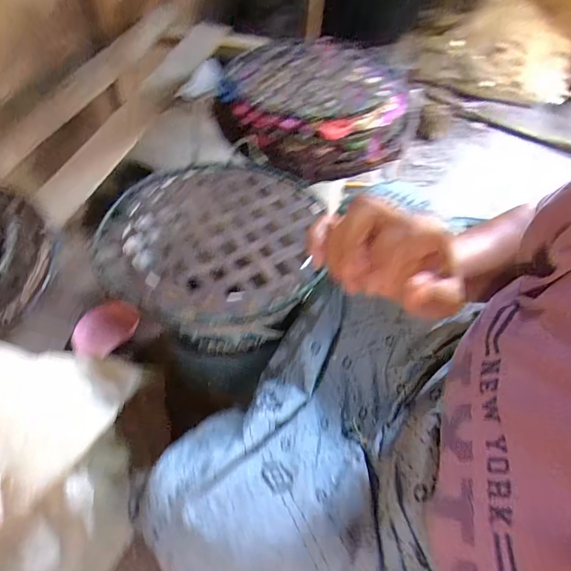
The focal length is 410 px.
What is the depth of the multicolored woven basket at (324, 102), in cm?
88.0
